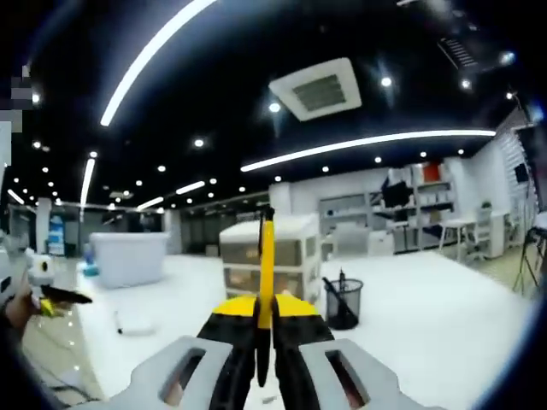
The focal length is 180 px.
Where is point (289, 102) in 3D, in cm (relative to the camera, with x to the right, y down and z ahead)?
(24.8, -135.3, 192.3)

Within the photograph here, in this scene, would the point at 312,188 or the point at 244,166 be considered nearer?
the point at 244,166

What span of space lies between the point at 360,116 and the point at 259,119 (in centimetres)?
172.8

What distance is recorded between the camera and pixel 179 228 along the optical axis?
6.046 metres

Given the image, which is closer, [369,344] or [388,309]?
[369,344]

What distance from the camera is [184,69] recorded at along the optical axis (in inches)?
56.15

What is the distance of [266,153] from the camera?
3873 millimetres

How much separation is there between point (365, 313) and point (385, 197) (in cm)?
294.8

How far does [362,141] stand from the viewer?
3.076 m

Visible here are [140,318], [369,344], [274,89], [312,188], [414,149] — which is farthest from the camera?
[312,188]

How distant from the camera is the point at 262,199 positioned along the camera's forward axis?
5866 millimetres

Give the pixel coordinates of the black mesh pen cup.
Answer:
(343, 304)

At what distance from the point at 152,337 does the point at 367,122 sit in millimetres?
3660

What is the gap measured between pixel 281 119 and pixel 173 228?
539.4 cm

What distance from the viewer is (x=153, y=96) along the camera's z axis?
1.716 meters

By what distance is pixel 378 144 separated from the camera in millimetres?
3481

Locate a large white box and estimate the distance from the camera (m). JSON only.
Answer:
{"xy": [128, 256], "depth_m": 0.608}

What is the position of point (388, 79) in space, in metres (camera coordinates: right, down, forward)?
(1.428, -1.583, 1.362)

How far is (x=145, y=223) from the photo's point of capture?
5.635 metres

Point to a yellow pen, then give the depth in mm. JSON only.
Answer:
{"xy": [267, 256], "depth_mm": 124}
